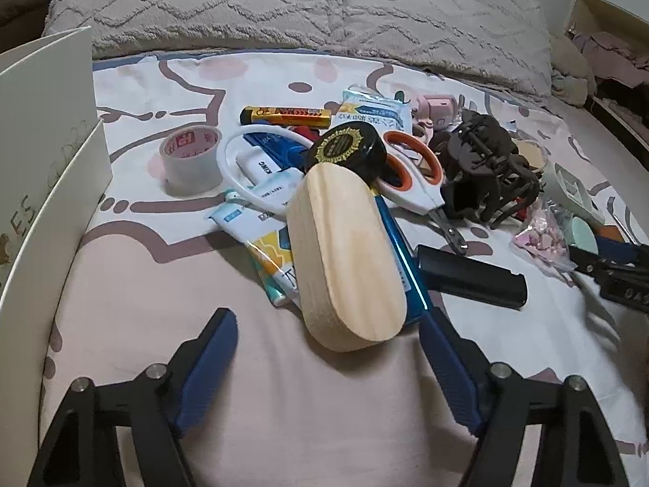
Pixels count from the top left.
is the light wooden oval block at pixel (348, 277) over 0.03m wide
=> Yep
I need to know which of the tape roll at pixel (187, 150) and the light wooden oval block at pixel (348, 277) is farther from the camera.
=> The tape roll is the more distant one.
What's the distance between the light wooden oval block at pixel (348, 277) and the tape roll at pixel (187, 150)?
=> It comes to 15.1cm.
